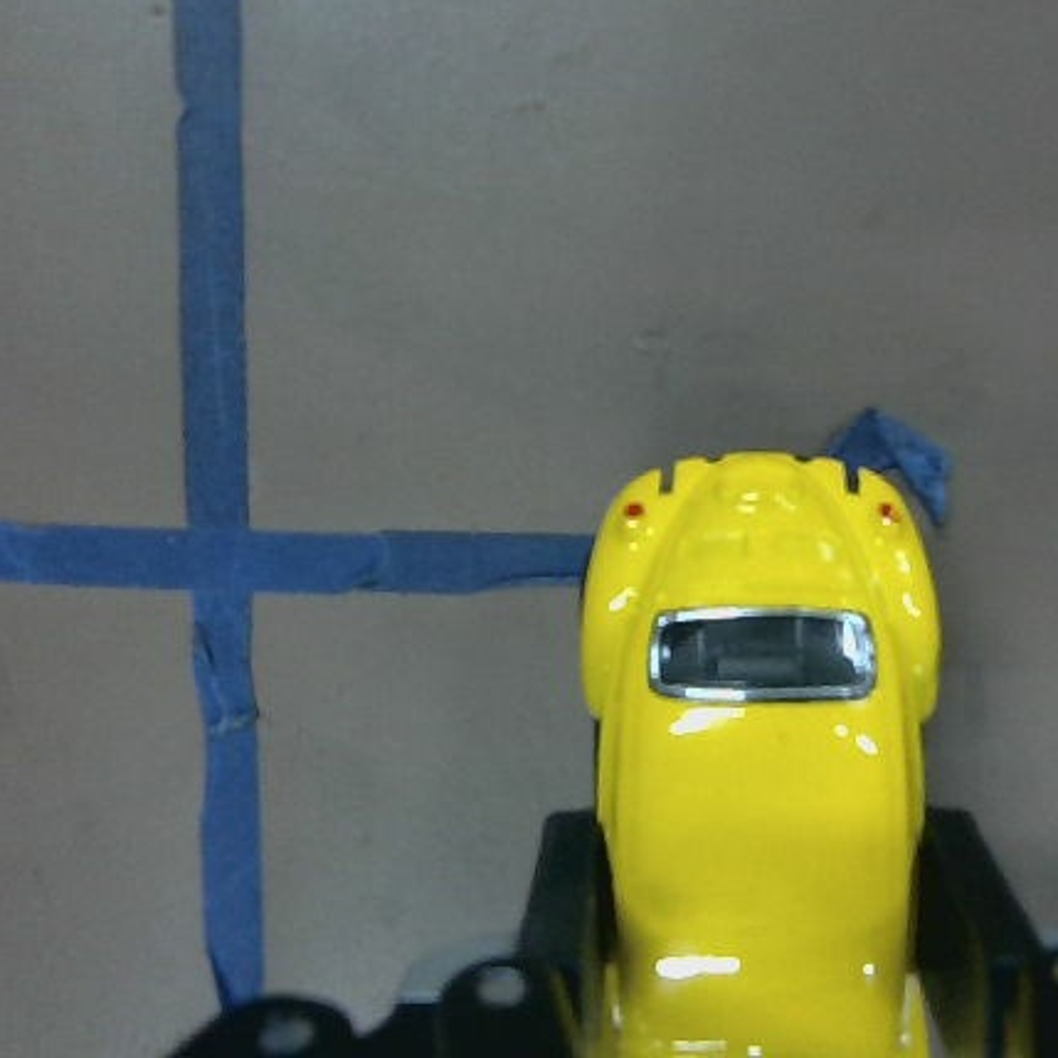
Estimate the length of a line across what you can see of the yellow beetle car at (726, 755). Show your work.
True size ≈ 4.1 cm
Endpoints: (598, 755), (921, 755)
Size in pixels = 921 − 598 = 323 px
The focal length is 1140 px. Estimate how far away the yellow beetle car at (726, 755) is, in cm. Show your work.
Depth = focal length × true size / size in pixels = 1140 × 4.1 / 323 = 14.5 cm
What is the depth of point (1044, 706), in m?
0.181
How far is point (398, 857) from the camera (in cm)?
18.9
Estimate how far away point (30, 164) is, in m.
0.176
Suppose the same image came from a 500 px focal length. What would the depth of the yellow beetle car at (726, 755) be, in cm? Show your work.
Depth = focal length × true size / size in pixels = 500 × 4.1 / 323 = 6.3 cm
